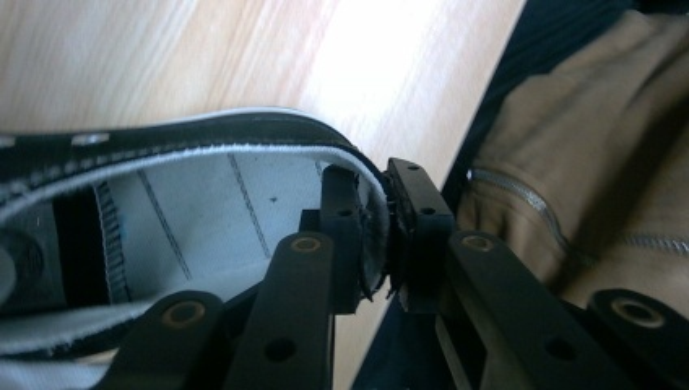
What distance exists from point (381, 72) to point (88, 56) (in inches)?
4.40

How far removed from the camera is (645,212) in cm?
16.4

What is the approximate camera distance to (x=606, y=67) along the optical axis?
0.758ft

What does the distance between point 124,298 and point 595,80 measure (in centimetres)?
28.7

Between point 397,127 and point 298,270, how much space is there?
112mm

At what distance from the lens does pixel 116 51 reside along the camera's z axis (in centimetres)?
12.5

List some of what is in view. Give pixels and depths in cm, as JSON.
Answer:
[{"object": "tan sleeve", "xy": [585, 163], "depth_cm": 20.7}]

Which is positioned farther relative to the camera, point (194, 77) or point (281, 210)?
point (281, 210)

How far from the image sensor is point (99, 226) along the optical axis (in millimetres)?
122

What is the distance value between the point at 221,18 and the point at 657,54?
0.27 m

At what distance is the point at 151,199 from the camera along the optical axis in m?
0.13

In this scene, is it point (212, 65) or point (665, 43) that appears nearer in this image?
point (212, 65)

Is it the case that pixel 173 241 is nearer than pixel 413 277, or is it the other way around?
pixel 413 277

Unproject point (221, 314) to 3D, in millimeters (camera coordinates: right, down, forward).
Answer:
(-21, 20, 60)

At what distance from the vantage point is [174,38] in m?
0.13

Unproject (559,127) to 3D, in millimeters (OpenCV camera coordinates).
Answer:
(133, -42, 216)

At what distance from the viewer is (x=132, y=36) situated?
0.13m

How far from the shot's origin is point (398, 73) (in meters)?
0.16
